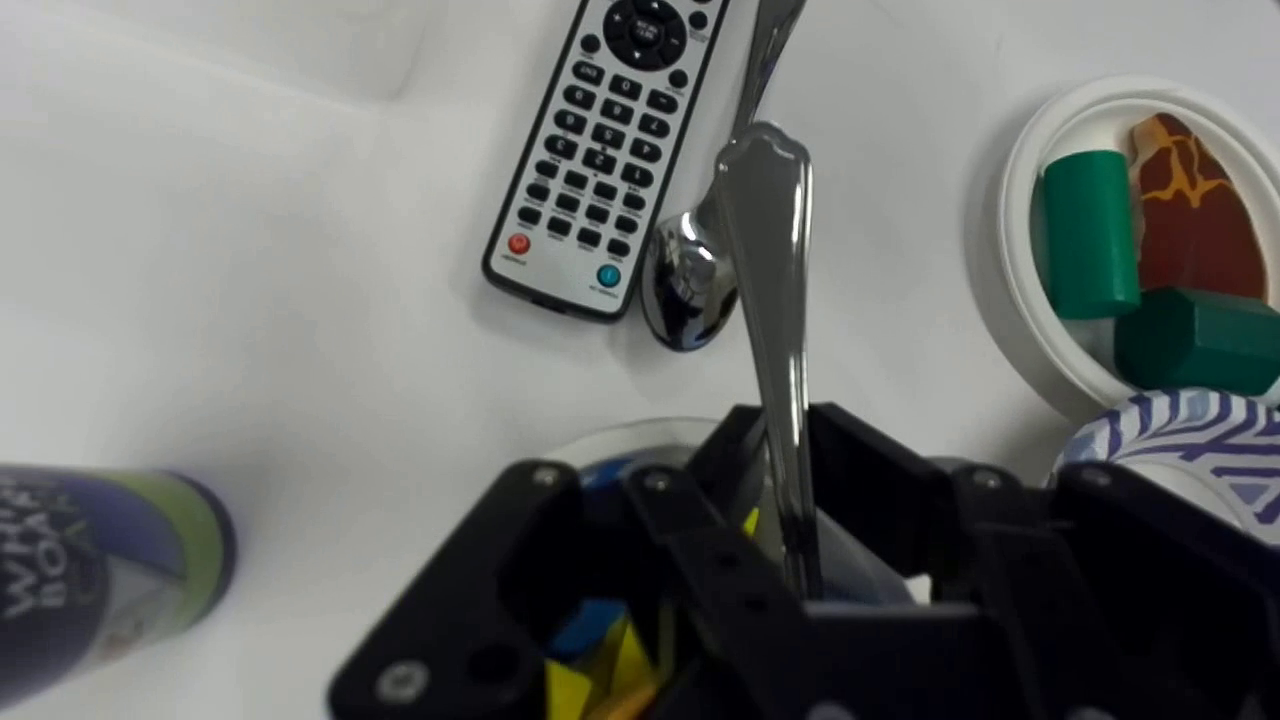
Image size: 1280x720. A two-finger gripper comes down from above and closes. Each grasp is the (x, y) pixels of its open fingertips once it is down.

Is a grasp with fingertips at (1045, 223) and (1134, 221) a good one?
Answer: Yes

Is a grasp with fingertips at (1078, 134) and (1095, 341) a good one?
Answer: Yes

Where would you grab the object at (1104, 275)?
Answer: [[1045, 230], [1137, 242]]

